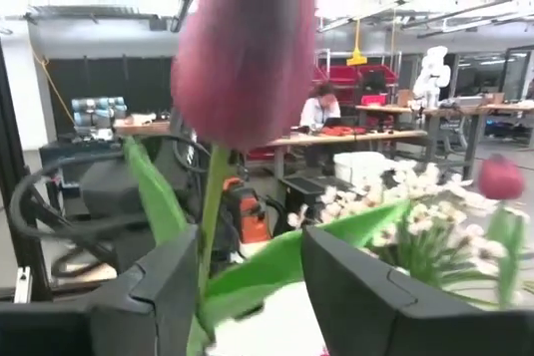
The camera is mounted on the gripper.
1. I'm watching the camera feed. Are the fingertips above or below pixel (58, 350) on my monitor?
above
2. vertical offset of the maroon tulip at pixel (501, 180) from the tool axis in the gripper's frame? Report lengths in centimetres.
down: 5.4 cm
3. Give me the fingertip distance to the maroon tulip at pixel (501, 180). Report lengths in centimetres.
33.4 cm
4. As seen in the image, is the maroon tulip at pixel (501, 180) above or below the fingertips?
above
